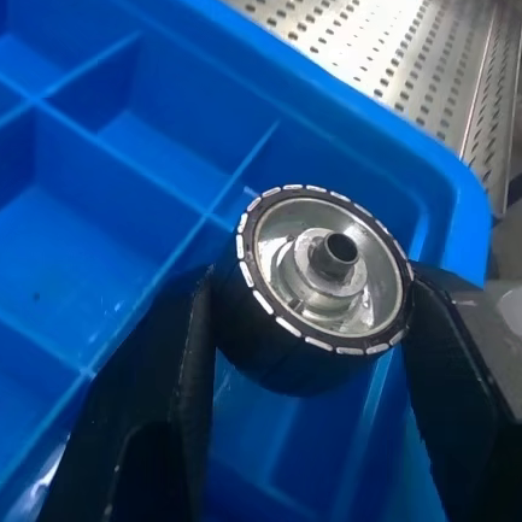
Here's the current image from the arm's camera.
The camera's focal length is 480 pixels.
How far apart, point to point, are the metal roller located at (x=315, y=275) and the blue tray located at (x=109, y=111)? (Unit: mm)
117 millimetres
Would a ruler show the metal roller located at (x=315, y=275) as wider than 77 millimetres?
No
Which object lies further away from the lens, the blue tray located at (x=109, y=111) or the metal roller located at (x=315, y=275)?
The blue tray
